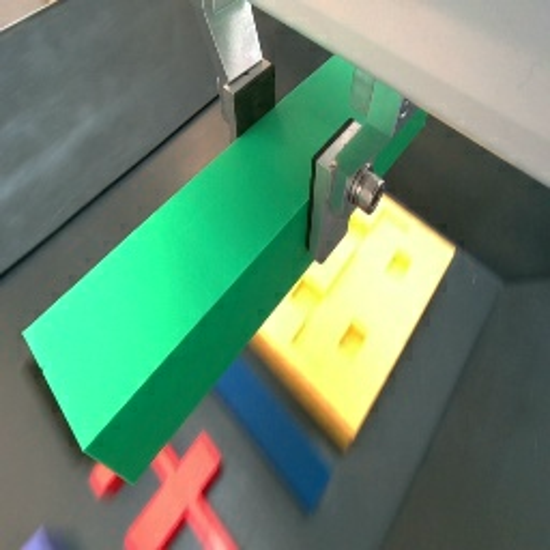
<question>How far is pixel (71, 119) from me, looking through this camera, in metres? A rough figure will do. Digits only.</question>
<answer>0.52</answer>
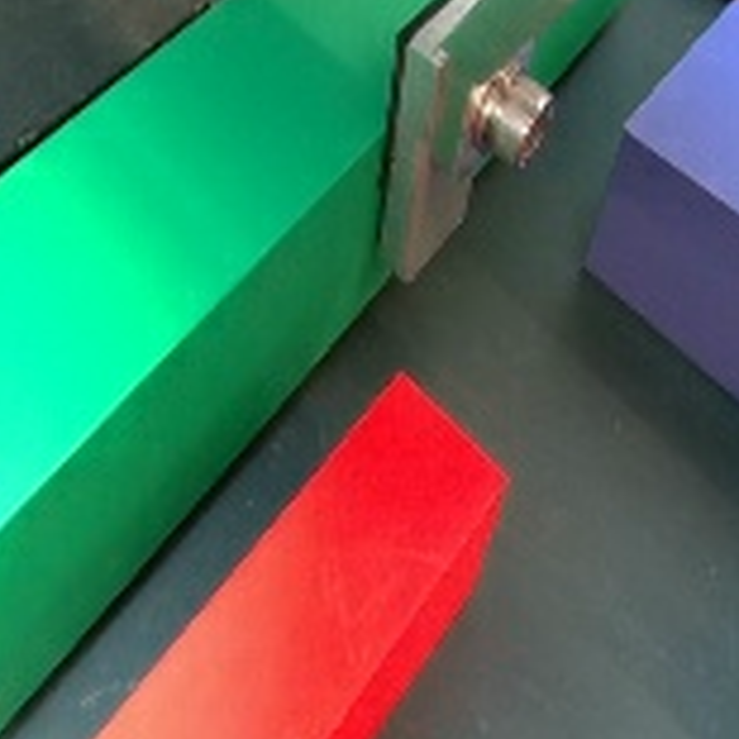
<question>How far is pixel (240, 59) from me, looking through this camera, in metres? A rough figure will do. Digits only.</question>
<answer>0.14</answer>
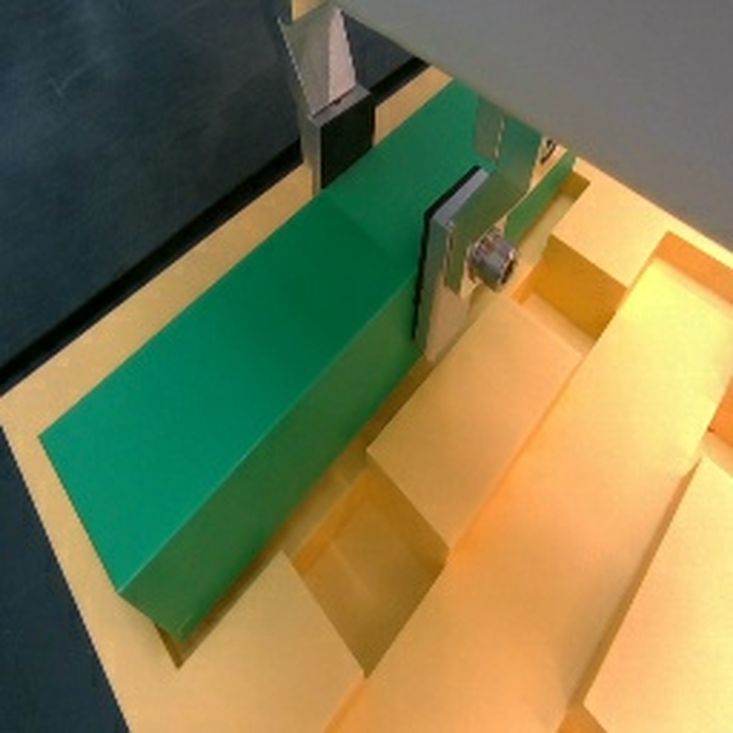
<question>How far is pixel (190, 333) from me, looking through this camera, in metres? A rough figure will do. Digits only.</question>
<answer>0.11</answer>
